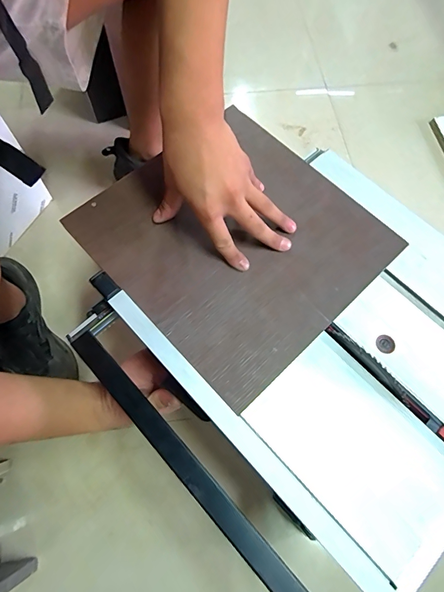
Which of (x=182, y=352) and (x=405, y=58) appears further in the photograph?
(x=405, y=58)

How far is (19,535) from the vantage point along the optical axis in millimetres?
567

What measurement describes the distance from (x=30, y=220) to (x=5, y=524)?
0.569 meters

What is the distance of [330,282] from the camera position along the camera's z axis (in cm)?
41.2

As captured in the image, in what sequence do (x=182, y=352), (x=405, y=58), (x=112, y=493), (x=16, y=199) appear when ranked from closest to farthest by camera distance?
1. (x=182, y=352)
2. (x=112, y=493)
3. (x=16, y=199)
4. (x=405, y=58)

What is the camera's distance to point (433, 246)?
0.447 m

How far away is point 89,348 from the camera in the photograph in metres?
0.387

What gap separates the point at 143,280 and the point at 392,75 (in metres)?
1.018

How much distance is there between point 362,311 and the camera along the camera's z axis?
0.415 m

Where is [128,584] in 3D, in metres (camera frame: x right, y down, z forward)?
(-0.142, 0.439, 0.550)

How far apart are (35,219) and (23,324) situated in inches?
12.61

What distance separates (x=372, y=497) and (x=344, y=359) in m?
0.132

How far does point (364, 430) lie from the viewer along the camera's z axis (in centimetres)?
36.4

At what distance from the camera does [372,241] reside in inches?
17.06

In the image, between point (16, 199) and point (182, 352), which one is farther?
point (16, 199)

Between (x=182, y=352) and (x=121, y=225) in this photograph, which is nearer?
(x=182, y=352)

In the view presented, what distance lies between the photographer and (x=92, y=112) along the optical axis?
886mm

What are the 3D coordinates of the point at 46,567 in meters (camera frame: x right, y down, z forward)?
(-0.269, 0.416, 0.555)

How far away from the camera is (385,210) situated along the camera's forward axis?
1.546ft

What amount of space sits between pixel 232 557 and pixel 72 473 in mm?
296

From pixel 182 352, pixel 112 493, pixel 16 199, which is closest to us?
pixel 182 352

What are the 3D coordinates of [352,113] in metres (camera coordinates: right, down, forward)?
(0.343, -0.480, 0.955)

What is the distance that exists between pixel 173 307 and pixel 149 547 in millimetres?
429
